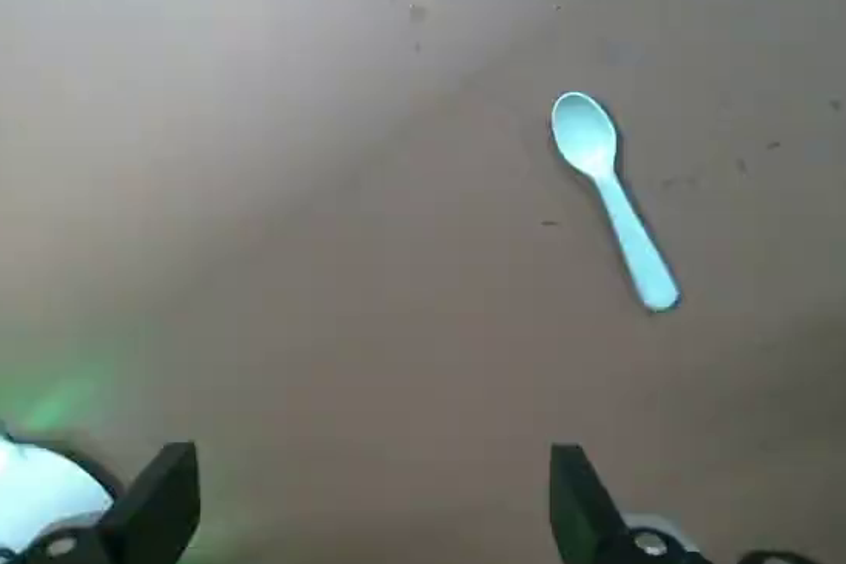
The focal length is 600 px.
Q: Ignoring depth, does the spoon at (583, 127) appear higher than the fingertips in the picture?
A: Yes.
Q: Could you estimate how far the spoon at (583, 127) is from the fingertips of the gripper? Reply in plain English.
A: Right now, the spoon is 10.2 in from the gripper tips.
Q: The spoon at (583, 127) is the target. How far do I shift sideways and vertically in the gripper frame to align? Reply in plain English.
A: The in-plane displacement from the gripper axis to the spoon at (583, 127) amounts to 4.3 in right and 3.9 in up.
